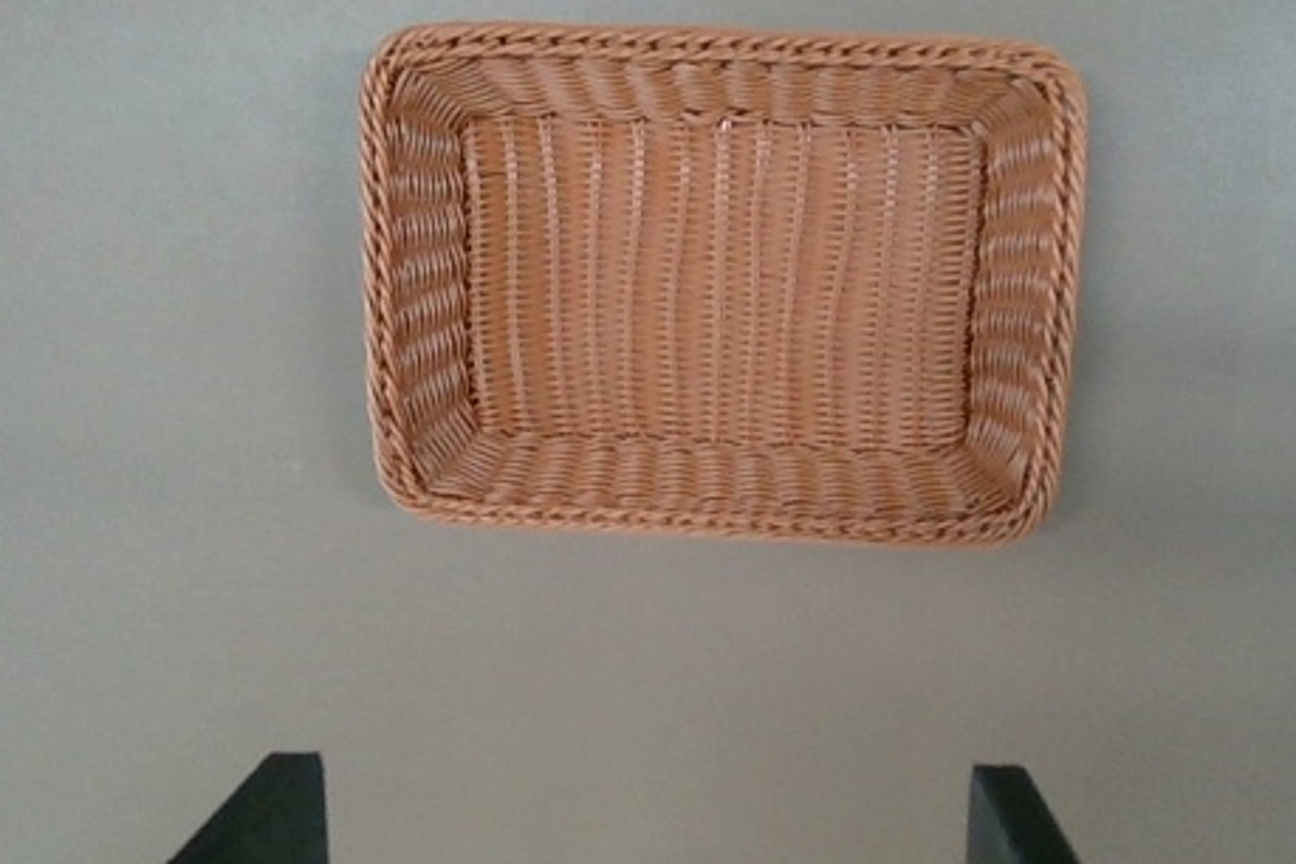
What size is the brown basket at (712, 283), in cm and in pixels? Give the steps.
Actual span ~ 34.2 cm
Edge pixels: (367, 271), (1073, 296)
Apparent span = sqrt((1073 - 367)**2 + (296 - 271)**2) = 706 px
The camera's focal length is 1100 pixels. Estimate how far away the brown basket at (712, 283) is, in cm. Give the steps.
Distance = focal length * actual span / apparent span = 1100 * 34.2 / 706 = 53.3 cm
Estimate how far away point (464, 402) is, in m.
0.601
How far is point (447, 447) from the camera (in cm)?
58.7
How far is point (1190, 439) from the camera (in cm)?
59.7
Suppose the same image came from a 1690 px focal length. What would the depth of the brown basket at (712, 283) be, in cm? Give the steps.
Distance = focal length * actual span / apparent span = 1690 * 34.2 / 706 = 81.9 cm
